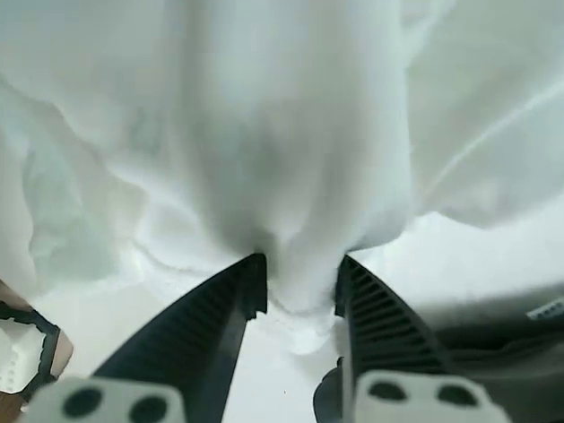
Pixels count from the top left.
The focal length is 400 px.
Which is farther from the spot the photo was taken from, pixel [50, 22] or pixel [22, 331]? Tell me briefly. The farther one is pixel [22, 331].
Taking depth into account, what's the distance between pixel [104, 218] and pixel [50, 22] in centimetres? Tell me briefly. Around 7.4 cm.
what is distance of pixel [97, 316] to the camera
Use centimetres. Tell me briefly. I'd say 20.6 cm.
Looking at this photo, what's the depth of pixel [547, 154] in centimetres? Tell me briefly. I'd say 11.2 cm.
